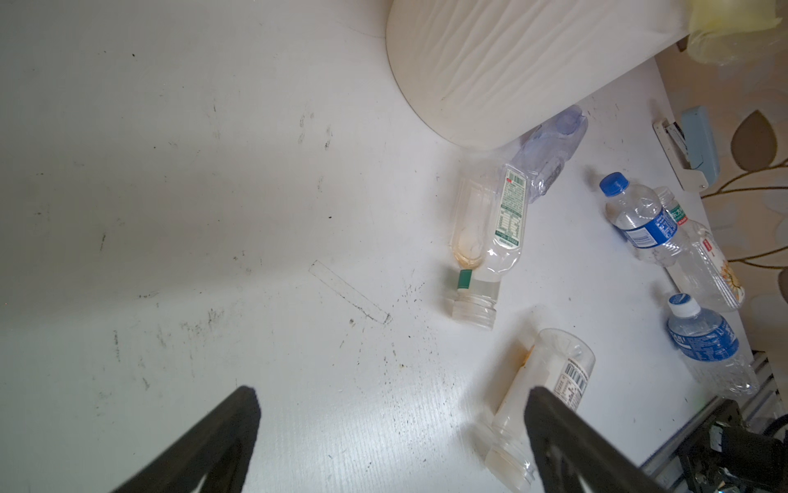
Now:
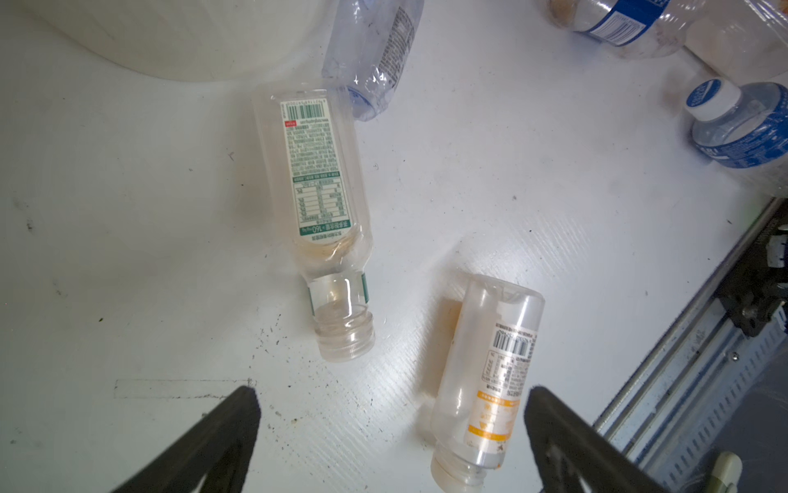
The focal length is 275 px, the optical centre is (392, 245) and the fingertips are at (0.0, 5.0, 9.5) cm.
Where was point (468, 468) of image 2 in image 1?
[526, 463]
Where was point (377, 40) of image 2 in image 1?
[546, 167]
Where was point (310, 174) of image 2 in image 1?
[509, 207]
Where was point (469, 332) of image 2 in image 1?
[544, 360]
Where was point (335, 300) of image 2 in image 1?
[487, 282]
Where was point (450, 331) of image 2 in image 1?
[515, 365]
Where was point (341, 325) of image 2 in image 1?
[481, 300]
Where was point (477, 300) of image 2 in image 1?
[552, 341]
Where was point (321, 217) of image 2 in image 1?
[507, 231]
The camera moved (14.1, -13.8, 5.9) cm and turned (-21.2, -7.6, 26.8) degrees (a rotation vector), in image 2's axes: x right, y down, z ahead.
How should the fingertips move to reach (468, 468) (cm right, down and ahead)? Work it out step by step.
Match in image 1: (526, 463)
Lens distortion: small
Corrected for the turn = (526, 463) rotated by (21.2, 7.6, -26.8) degrees = (607, 264)
Disparity in y = 264 - 468 = -204 px
Pixels from centre = 264 - 245 = 19 px
Depth = (focal length * move down - pixels from centre * move ahead) / disparity = (275 * (-13.8) - 19 * 5.9) / (-204) = (-3795 - 112.1) / (-204) = -3907.1 / (-204) = 19.2 cm
Right of the camera: about 5.3 cm
Down from the camera: about 14.6 cm
Offset = (right, down, depth) - fingertips = (5.3, 14.6, 19.2) - (0.0, 5.0, 9.5) = (5.3, 9.6, 9.7) cm
Would closing now pinch that exact spot? no
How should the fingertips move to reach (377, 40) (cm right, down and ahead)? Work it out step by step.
Match in image 1: (546, 167)
Lens distortion: small
Corrected for the turn = (546, 167) rotated by (21.2, 7.6, -26.8) degrees = (547, -78)
Disparity in x = 547 - 377 = 170 px
Pixels from centre = 547 - 392 = 155 px
Depth = (focal length * move right - pixels from centre * move ahead) / disparity = (275 * 14.1 - 155 * 5.9) / 170 = (3877.5 - 914.5) / 170 = 2963 / 170 = 17.4 cm
Right of the camera: about -1.0 cm
Down from the camera: about -12.1 cm
Offset = (right, down, depth) - fingertips = (-1.0, -12.1, 17.4) - (0.0, 5.0, 9.5) = (-1.0, -17.1, 7.9) cm
Would closing now pinch that exact spot? no
